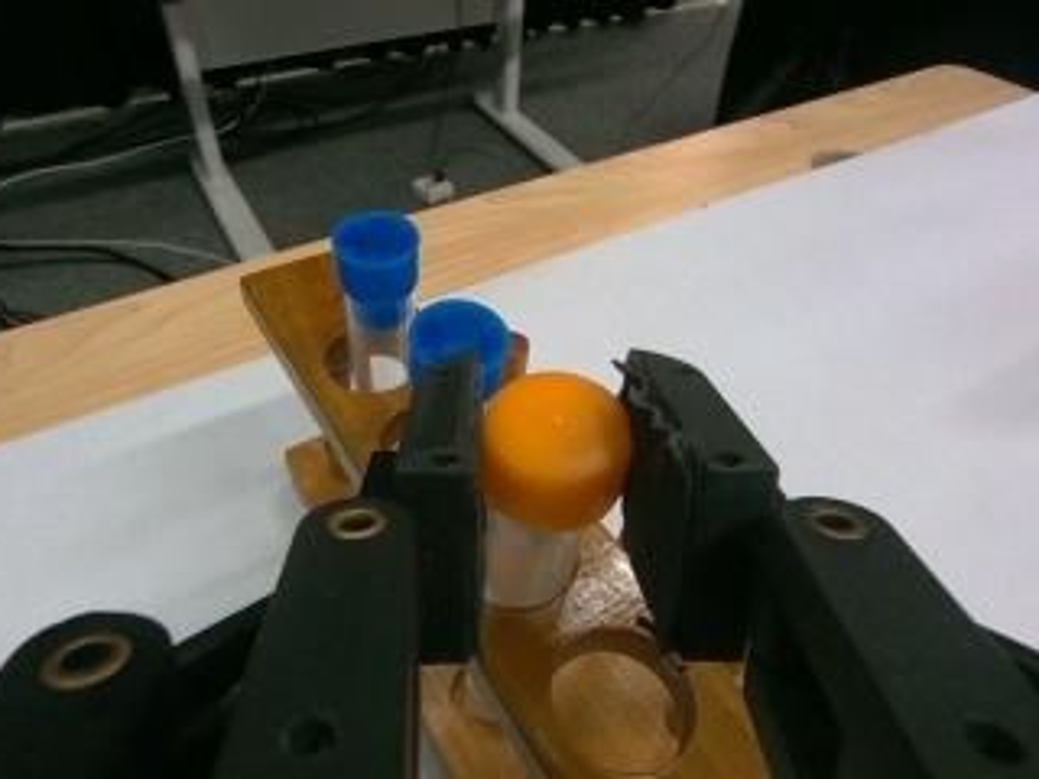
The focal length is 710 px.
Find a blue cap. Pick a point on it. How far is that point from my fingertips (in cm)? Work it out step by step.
Where the fingertips would meet: pixel (546, 437), depth ≈ 11.4 cm
Blue cap: pixel (375, 235), depth ≈ 13.7 cm
Forward = object depth - fingertip depth = 13.7 - 11.4 = 2.3 cm
Right of the fingertips ≈ -3.1 cm
Down from the fingertips ≈ -3.8 cm
Straight-line distance = sqrt(forward^2 + right^2 + down^2) = sqrt(2.3^2 + (-3.1)^2 + (-3.8)^2) = 5.4 cm
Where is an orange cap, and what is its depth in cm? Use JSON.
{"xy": [556, 430], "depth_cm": 8.8}
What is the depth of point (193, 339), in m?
0.323
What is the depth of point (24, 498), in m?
0.237
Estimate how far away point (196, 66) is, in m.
1.392
